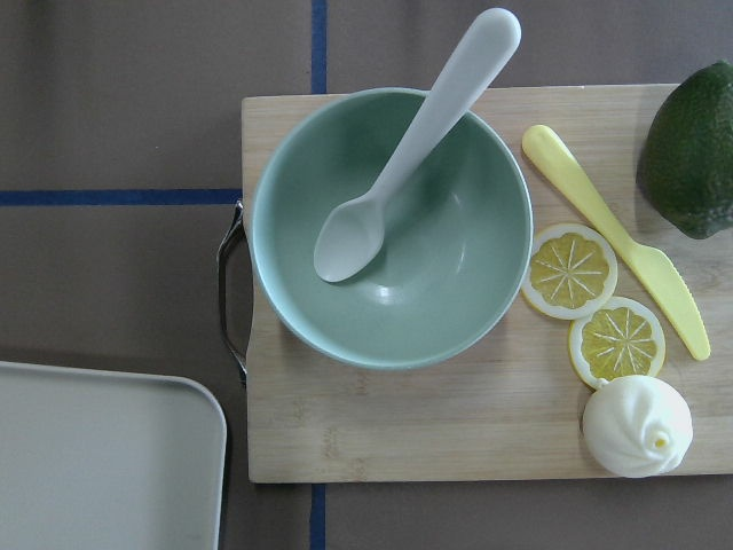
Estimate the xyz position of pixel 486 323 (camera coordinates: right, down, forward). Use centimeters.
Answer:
(5.5, 2.4, 24.8)

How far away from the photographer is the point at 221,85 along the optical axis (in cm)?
34.4

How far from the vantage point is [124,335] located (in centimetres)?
34.4

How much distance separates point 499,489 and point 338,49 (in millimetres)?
299

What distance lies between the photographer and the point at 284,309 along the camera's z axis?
0.848ft

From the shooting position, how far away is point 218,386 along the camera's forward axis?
34.2cm

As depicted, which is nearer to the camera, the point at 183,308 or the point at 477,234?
the point at 477,234

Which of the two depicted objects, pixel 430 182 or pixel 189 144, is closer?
pixel 430 182

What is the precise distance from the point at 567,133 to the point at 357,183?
5.25 inches

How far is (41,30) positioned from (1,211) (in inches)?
4.81

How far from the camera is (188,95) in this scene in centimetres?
34.4

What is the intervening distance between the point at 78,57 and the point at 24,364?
0.665ft

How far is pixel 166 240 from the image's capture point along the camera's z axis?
0.344 m

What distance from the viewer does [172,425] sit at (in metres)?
0.340

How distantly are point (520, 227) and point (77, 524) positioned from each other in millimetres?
331

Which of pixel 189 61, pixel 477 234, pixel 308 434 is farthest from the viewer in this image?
pixel 189 61

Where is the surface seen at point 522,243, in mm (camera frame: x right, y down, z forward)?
(73, -14, 250)

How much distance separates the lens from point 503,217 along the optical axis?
0.264m

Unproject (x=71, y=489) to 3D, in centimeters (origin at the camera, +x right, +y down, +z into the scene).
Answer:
(-19.2, 14.0, 34.2)

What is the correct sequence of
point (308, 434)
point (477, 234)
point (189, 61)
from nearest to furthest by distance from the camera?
1. point (477, 234)
2. point (308, 434)
3. point (189, 61)

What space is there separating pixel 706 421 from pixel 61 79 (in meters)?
0.460

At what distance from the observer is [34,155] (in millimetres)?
346

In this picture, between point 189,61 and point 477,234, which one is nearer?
point 477,234
